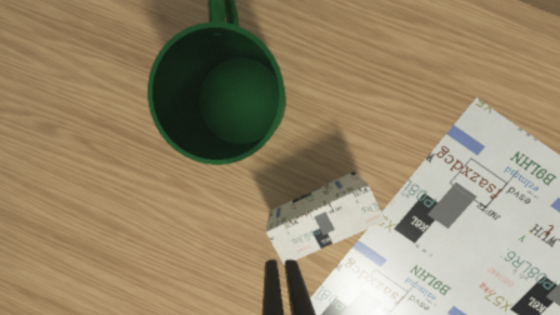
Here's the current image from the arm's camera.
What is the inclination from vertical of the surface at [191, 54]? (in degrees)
0
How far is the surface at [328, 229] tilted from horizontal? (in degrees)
0
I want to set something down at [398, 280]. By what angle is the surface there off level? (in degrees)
0
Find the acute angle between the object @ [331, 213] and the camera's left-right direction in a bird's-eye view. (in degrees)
27
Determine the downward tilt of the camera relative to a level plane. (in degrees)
81
